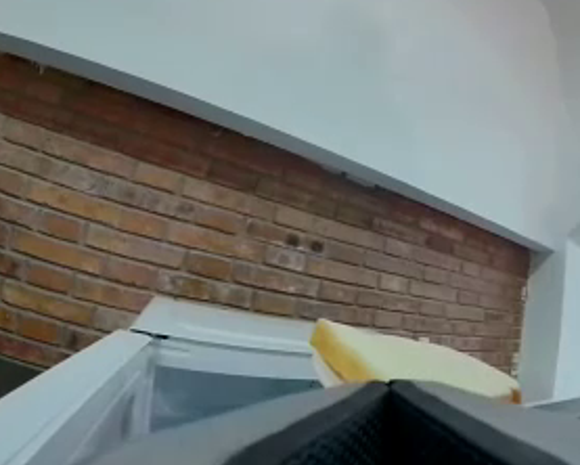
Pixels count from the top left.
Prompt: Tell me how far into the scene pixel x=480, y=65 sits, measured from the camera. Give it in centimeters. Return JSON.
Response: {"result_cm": 102.9}

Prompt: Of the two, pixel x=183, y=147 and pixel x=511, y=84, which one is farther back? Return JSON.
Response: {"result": "pixel x=511, y=84"}

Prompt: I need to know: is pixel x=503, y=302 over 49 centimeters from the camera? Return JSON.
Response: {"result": true}

